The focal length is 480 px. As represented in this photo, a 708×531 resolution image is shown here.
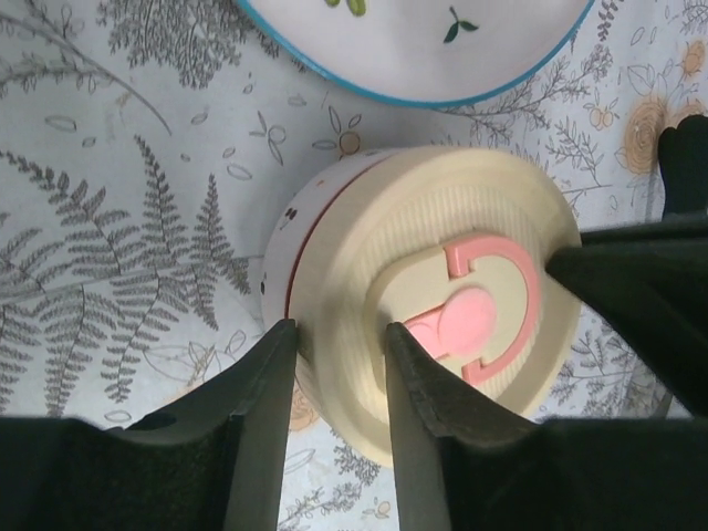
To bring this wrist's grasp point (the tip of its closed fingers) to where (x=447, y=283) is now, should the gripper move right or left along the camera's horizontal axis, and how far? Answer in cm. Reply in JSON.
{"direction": "right", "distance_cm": 3.5}

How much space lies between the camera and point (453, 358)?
0.164 meters

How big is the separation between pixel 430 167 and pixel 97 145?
11.0 centimetres

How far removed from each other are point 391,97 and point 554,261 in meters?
0.086

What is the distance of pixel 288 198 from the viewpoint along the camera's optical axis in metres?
0.192

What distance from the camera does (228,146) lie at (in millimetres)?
177

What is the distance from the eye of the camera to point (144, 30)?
0.513 ft

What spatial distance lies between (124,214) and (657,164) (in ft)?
0.985

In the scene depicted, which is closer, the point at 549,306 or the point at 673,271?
the point at 673,271

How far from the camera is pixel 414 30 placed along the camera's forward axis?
0.623 ft

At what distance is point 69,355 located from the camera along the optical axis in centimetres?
16.9

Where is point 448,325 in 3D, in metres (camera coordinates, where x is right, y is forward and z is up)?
(0.031, 0.159, -0.020)

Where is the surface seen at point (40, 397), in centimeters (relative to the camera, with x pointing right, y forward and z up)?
(-11.3, 16.8, -4.8)

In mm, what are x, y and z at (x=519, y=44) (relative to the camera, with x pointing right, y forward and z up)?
(72, 208, 96)

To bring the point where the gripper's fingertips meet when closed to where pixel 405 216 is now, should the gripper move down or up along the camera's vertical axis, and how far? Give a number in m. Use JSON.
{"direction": "up", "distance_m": 0.035}

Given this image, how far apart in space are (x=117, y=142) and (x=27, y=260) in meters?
0.050

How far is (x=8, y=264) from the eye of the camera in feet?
0.505

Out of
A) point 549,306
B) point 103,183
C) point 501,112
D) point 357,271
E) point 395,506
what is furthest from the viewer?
point 395,506

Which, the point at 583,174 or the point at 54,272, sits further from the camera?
the point at 583,174

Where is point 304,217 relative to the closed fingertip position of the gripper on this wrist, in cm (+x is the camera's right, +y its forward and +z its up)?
(-1.3, 1.1, 3.6)

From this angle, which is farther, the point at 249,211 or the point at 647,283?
the point at 249,211

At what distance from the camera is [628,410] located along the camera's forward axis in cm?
34.5

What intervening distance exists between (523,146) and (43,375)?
0.233 m

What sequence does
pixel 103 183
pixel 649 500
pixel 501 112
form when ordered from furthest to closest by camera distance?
pixel 501 112
pixel 103 183
pixel 649 500

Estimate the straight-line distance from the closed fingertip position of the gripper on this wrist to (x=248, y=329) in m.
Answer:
0.064

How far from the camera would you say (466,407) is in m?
0.081

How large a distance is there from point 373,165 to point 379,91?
0.124 feet
